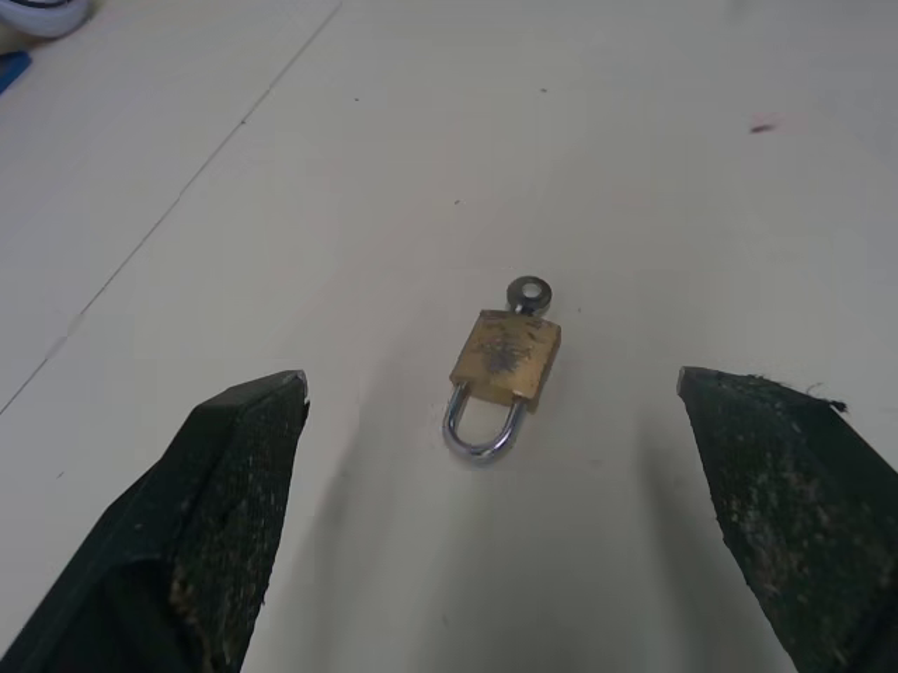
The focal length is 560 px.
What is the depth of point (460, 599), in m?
0.12
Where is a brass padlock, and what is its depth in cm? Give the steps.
Position in the image: (507, 358)
Endpoints: (462, 351), (544, 385)
Size in pixels = sqrt((544 - 462)**2 + (385 - 351)**2) = 89 px
Actual size ~ 2.3 cm
Depth = focal length * actual size / size in pixels = 560 * 2.3 / 89 = 14.5 cm
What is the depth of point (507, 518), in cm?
12.9
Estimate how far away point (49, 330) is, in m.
0.22
